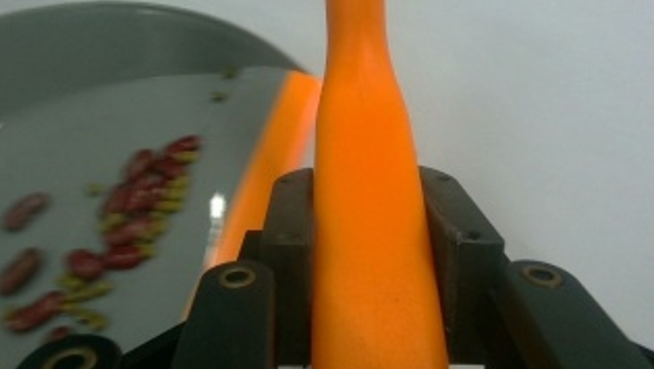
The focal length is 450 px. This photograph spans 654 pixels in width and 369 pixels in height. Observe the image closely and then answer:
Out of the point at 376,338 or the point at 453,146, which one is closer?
the point at 376,338

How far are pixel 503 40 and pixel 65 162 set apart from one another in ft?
0.673

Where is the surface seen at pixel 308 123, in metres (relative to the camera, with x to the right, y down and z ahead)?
(-0.008, -0.026, 0.190)

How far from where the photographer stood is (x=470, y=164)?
178 millimetres

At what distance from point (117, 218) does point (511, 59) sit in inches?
7.28

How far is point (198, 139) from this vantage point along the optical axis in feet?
0.618

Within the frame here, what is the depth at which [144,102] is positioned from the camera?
0.201 metres

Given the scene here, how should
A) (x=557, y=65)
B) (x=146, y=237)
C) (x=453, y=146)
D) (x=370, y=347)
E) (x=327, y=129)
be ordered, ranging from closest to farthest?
(x=370, y=347), (x=327, y=129), (x=146, y=237), (x=453, y=146), (x=557, y=65)

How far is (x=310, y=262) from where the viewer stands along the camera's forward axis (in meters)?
0.079

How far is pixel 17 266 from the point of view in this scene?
157 millimetres

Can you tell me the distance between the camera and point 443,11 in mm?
232

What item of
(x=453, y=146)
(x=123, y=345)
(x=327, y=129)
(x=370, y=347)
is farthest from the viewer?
(x=453, y=146)

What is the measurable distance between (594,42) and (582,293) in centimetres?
19.3

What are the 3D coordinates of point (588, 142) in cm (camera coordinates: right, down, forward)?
(10.6, -1.7, 18.3)

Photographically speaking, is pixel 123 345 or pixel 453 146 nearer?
pixel 123 345

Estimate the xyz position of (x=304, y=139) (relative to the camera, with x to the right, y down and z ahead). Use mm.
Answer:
(-9, -18, 185)

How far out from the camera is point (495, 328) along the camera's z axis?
0.075m

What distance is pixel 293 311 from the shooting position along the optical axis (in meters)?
0.079

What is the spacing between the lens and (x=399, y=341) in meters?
0.073

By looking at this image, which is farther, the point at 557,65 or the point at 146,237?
the point at 557,65

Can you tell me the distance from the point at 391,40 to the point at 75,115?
0.492 ft

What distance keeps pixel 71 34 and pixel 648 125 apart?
0.264 metres

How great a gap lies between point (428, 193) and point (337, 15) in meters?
0.058
